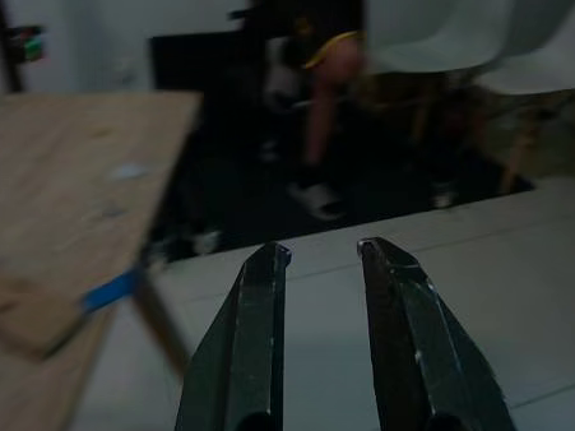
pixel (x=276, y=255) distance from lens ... 0.10 m.
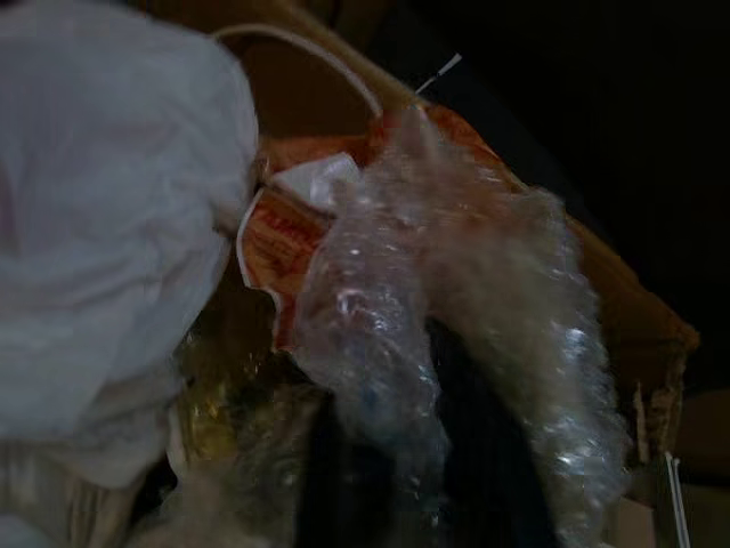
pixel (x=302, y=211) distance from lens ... 0.12 m.
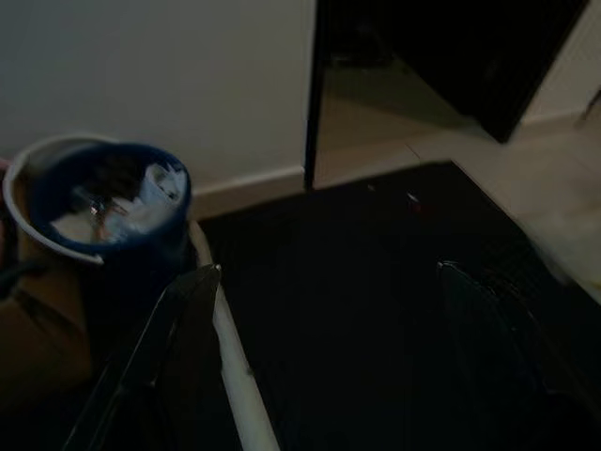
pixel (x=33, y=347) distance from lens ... 0.63 m.
